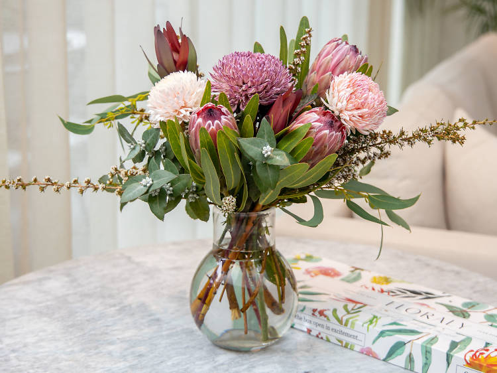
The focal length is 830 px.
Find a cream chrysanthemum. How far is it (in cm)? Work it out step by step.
Pixel: (175, 97)
Edges: (149, 117), (201, 79)
Apparent span = √((201 - 149)² + (117 - 79)²) = 64 px
Actual span ≈ 8.4 cm
Distance from the camera = focal length · actual span / apparent span = 830 · 8.4 / 64 = 108.9 cm
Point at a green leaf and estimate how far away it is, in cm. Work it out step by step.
Pixel: (228, 160)
Edges: (221, 131), (234, 187)
Apparent span = √((234 - 221)² + (187 - 131)²) = 57 px
Actual span ≈ 7.4 cm
Distance from the camera = focal length · actual span / apparent span = 830 · 7.4 / 57 = 107.8 cm
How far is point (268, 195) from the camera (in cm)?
107.8
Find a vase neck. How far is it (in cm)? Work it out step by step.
Pixel: (244, 230)
Edges: (214, 231), (274, 229)
Apparent span = √((274 - 214)² + (231 - 229)²) = 60 px
Actual span ≈ 8.4 cm
Distance from the camera = focal length · actual span / apparent span = 830 · 8.4 / 60 = 116.2 cm
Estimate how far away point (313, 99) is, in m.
1.12
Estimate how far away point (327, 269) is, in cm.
146.5
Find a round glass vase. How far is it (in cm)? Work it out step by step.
Pixel: (244, 285)
Edges: (242, 350), (245, 213)
Apparent span = √((245 - 242)² + (350 - 213)²) = 137 px
Actual span ≈ 19.3 cm
Distance from the camera = focal length · actual span / apparent span = 830 · 19.3 / 137 = 116.9 cm
